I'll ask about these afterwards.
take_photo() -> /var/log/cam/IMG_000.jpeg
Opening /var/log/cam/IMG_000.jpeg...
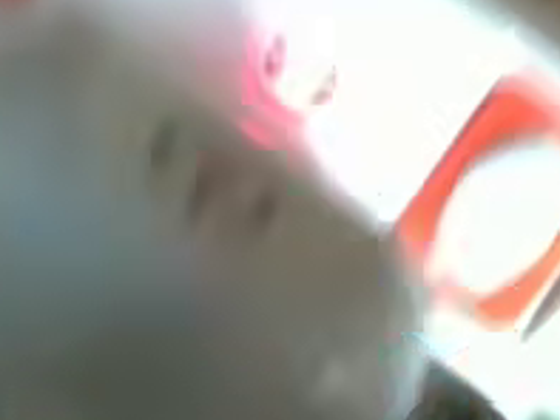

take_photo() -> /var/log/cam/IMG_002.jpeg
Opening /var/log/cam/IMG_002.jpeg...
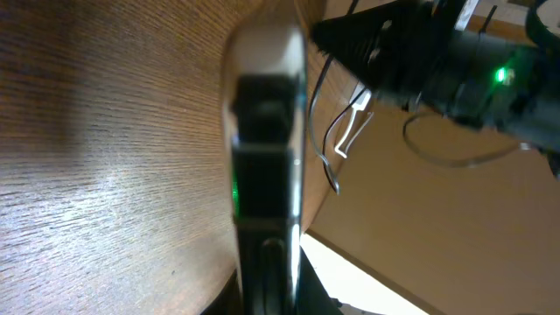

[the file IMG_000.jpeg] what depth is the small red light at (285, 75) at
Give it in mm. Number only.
85
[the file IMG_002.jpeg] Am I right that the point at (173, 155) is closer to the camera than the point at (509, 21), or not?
yes
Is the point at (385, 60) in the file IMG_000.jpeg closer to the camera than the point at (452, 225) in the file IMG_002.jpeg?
yes
